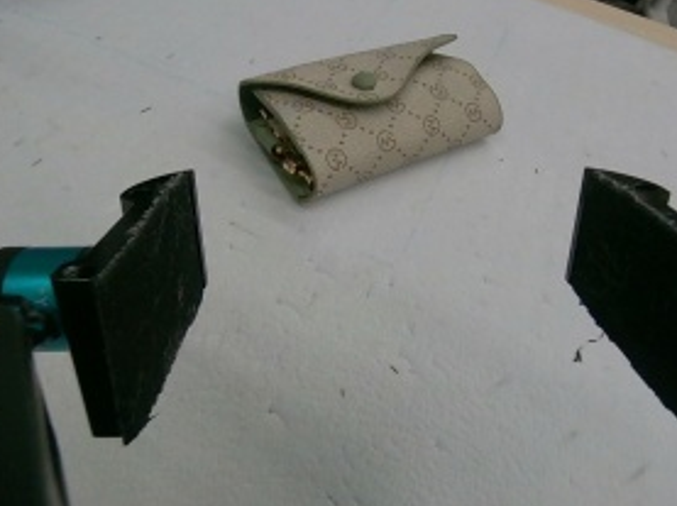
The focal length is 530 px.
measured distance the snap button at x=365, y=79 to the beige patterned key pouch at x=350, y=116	0.02 metres.
